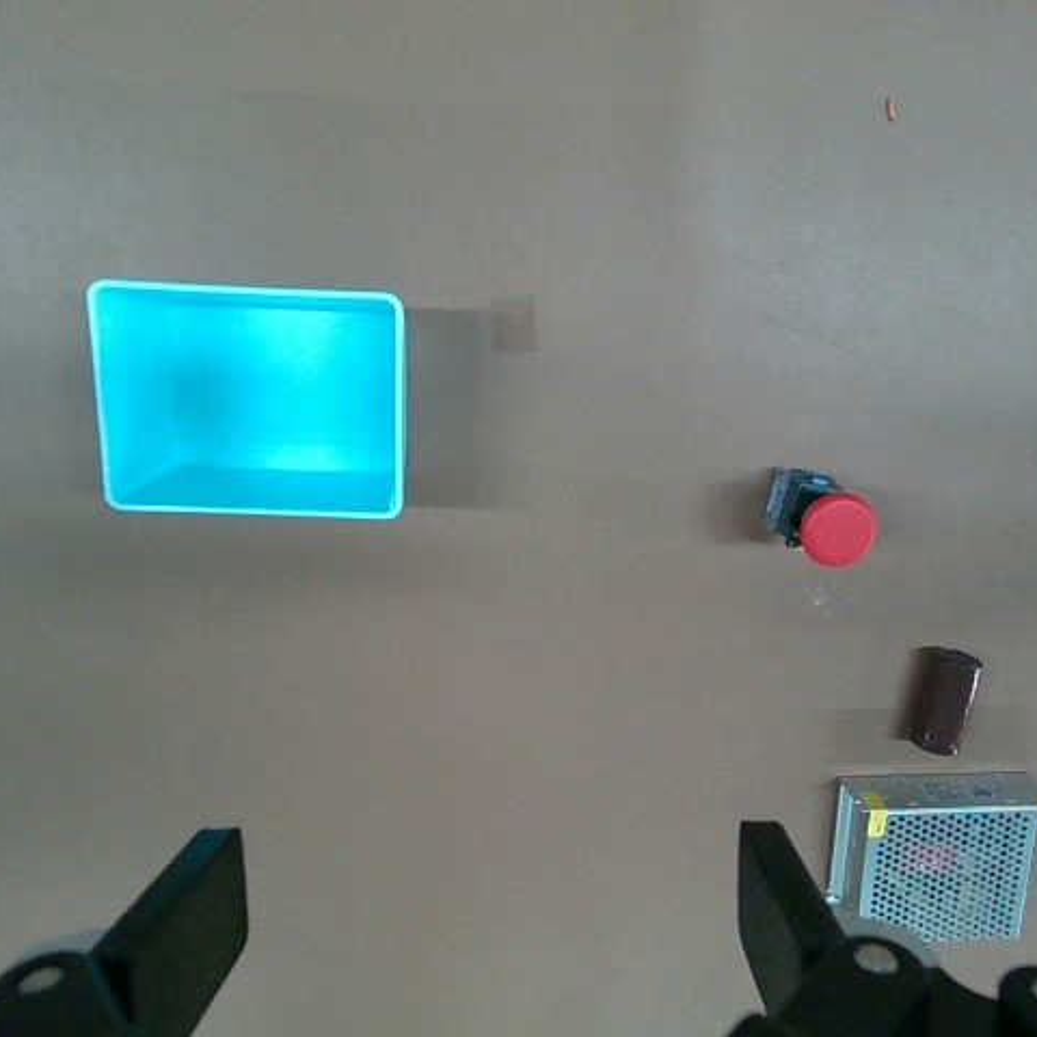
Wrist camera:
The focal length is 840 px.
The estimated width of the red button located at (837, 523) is 3.8 cm.
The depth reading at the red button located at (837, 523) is 41.7 cm.
